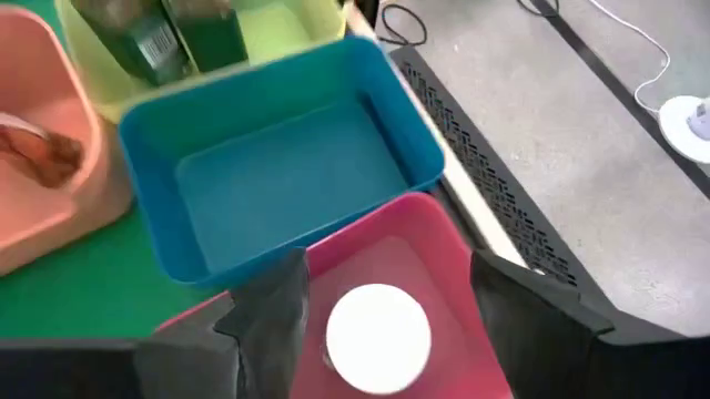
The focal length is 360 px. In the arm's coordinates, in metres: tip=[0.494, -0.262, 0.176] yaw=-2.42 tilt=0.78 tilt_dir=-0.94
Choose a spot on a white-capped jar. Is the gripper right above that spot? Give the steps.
White-capped jar: at (377, 335)
Going straight down, the gripper lands at: (371, 296)
Error right in the image ≈ 0.003 m
Error up in the image ≈ -0.018 m
Image right, in the arm's axes = (cos(yaw), sin(yaw)) = (cos(-2.42), sin(-2.42)) = (-0.751, -0.661)
Image up, in the arm's axes = (-sin(yaw), cos(yaw)) = (0.661, -0.751)
Move = error right × image right + error up × image up = 0.003 × (-0.751, -0.661) + (-0.018) × (0.661, -0.751) = (-0.014, 0.012) m
New position = tip + move = (0.494, -0.262) + (-0.014, 0.012) = (0.480, -0.250) m
Distance to move = √((-0.014)² + 0.012²) = 0.018 m
Lined up (within 0.02 m)? 0.018 < 0.02, so yes
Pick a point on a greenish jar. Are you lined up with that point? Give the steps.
Greenish jar: at (155, 41)
Going straight down, the gripper lands at: (371, 296)
Error right in the image ≈ -0.157 m
Error up in the image ≈ 0.190 m
Image right, in the arm's axes = (cos(yaw), sin(yaw)) = (cos(-2.42), sin(-2.42)) = (-0.751, -0.661)
Image up, in the arm's axes = (-sin(yaw), cos(yaw)) = (0.661, -0.751)
Move = error right × image right + error up × image up = -0.157 × (-0.751, -0.661) + 0.190 × (0.661, -0.751) = (0.243, -0.039) m
New position = tip + move = (0.494, -0.262) + (0.243, -0.039) = (0.737, -0.301) m
Distance to move = √(0.243² + (-0.039)²) = 0.246 m
Lined up (within 0.02 m)? 0.246 ≥ 0.02, so no
